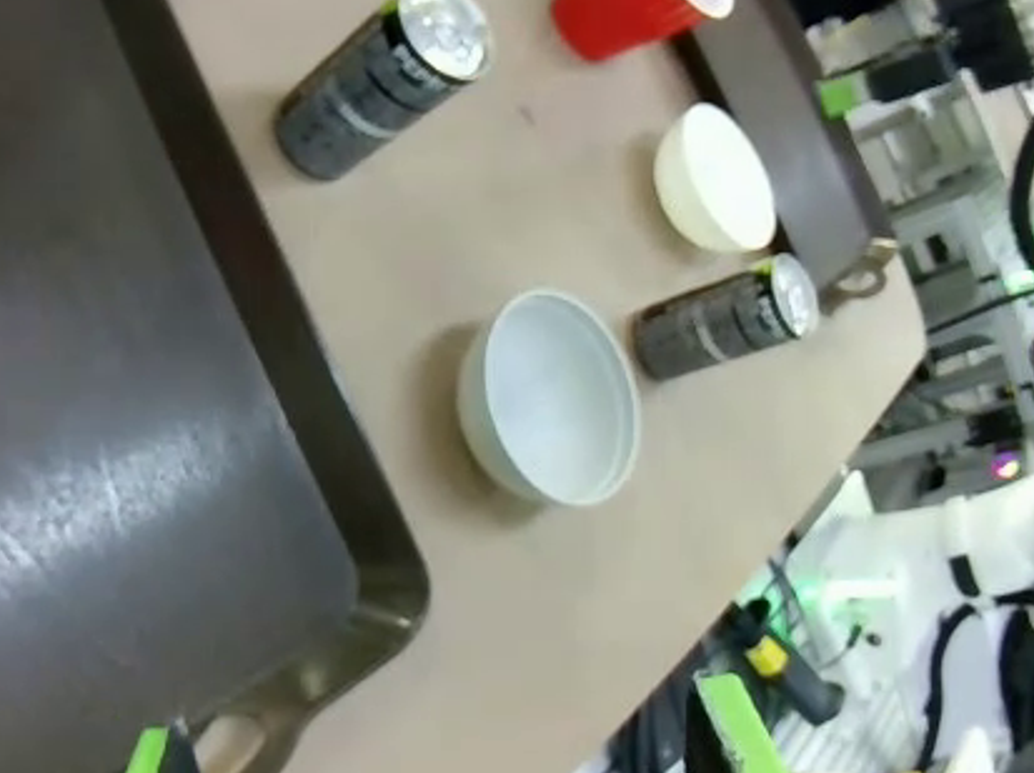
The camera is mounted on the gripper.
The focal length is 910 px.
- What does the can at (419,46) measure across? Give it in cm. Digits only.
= 4.7
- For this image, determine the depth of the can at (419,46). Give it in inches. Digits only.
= 14.0
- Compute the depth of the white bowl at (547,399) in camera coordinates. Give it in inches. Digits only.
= 19.8
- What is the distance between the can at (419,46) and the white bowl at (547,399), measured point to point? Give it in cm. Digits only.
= 22.2
